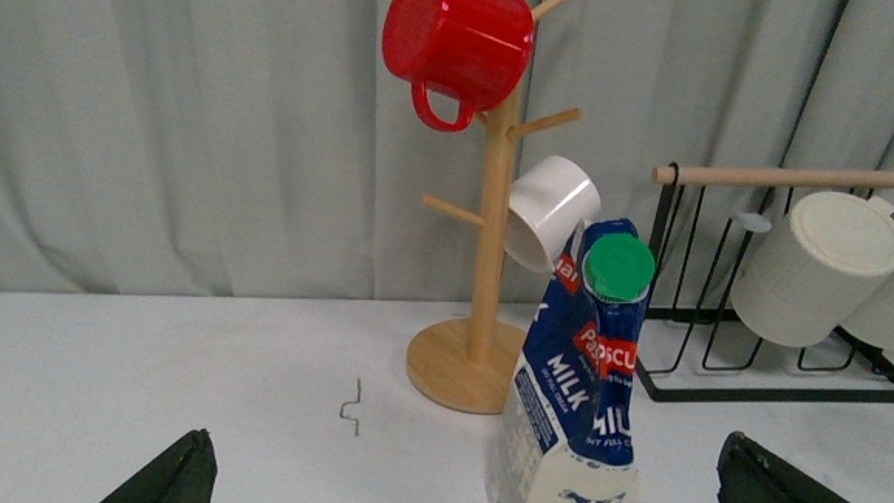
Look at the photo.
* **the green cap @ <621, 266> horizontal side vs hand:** right
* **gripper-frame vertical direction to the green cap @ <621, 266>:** down
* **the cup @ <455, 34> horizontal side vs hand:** right
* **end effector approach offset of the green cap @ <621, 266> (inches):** 6.9
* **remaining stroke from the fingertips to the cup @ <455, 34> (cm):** 31.1
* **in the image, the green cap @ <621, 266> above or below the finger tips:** above
